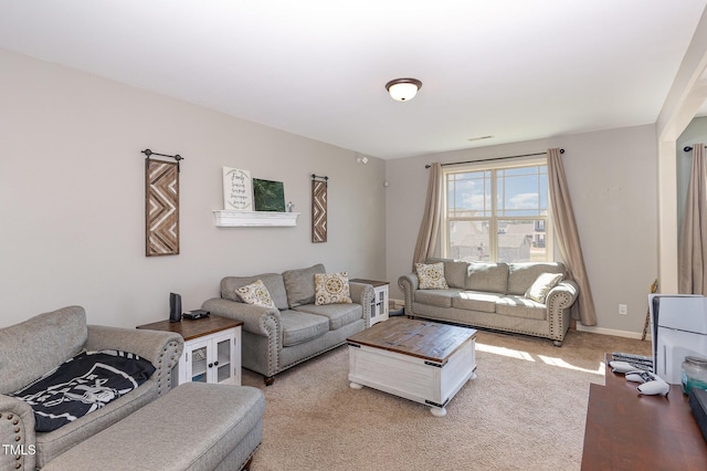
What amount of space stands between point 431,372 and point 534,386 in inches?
43.8

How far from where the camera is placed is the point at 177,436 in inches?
60.6

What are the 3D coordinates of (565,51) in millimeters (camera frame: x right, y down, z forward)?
(1464, -1273, 2428)

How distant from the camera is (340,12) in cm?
198

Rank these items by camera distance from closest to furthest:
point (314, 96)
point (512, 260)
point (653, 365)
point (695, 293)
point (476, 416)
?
point (653, 365) → point (476, 416) → point (314, 96) → point (695, 293) → point (512, 260)

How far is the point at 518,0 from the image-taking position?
6.19 feet

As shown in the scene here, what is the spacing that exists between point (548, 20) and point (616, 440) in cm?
217

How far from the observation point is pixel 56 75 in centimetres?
256

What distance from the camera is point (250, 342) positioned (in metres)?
3.17

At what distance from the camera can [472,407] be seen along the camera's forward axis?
2.67 meters

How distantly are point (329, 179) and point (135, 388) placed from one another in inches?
141

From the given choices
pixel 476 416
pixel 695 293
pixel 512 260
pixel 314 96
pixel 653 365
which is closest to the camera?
pixel 653 365

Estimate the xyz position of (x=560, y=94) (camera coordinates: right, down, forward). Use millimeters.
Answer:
(1902, -1293, 3221)

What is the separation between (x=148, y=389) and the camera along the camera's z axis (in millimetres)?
2029

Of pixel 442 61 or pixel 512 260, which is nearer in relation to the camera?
pixel 442 61

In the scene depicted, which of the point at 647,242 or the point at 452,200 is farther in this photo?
the point at 452,200

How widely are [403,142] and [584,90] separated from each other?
2.30 m

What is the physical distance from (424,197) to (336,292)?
102 inches

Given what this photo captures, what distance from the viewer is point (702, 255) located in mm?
3859

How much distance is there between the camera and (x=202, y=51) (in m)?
2.40

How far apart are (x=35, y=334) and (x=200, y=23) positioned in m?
2.02

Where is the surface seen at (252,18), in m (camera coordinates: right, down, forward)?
(-0.59, -1.26, 2.03)

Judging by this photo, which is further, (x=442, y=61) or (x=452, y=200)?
(x=452, y=200)
